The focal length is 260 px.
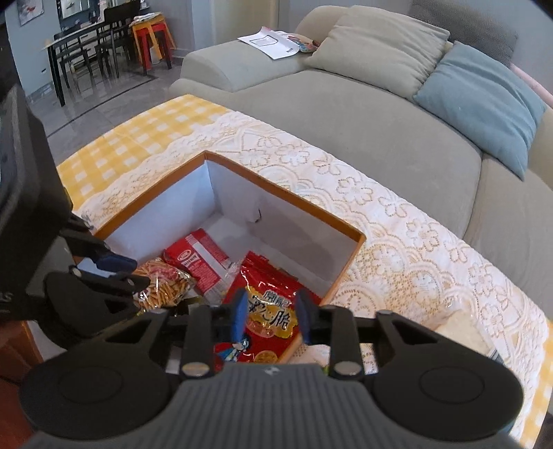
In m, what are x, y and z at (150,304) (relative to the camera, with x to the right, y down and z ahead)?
(-0.130, 0.076, 0.245)

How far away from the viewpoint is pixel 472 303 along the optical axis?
30.0cm

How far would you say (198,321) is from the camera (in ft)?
0.27

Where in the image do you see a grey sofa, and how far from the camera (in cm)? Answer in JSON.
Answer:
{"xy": [346, 114], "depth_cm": 59.7}

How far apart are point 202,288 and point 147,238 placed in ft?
0.30

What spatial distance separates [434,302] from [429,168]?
1.080ft

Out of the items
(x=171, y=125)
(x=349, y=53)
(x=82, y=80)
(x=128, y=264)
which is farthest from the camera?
(x=82, y=80)

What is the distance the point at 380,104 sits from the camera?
63.5 centimetres

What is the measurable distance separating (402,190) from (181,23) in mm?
2440

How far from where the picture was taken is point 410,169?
486 millimetres

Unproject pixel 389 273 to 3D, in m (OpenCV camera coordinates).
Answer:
(0.162, 0.056, 0.334)

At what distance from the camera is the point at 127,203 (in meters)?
0.40

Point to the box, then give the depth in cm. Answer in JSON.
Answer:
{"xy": [283, 193], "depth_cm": 26.4}

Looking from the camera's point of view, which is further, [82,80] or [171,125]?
[82,80]

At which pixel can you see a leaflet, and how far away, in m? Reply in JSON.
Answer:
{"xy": [273, 41], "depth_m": 0.825}

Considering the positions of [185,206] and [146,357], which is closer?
[146,357]

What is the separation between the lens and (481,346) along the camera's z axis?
8.65 inches

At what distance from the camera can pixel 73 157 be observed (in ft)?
1.61

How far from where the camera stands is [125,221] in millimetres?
247

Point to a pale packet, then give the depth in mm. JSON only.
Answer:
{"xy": [460, 328], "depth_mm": 238}

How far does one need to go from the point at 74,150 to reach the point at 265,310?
1.73 meters

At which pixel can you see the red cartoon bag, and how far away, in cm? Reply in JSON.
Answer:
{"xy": [266, 311], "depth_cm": 23.9}
